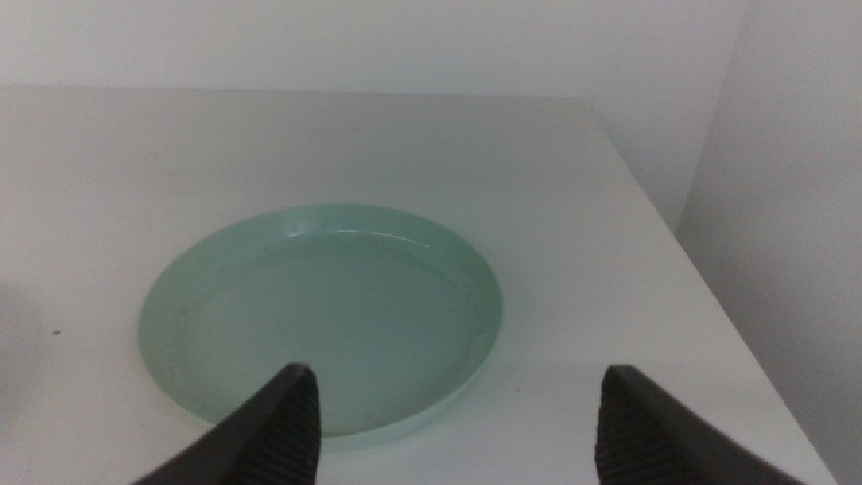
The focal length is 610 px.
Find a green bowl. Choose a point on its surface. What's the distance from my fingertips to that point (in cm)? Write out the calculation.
Where the fingertips would meet: at (459, 409), depth ~ 11.9 cm
Green bowl: at (323, 313), depth ~ 34.1 cm
Ahead = object depth - fingertip depth = 34.1 - 11.9 = 22.2 cm
Right of the fingertips ~ -6.2 cm
Down from the fingertips ~ 0.6 cm
Total distance = sqrt(ahead**2 + right**2 + down**2) = sqrt(22.2**2 + (-6.2)**2 + 0.6**2) = 23.1 cm
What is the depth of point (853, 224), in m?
0.437
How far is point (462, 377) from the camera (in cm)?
29.7
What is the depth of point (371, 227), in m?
0.400
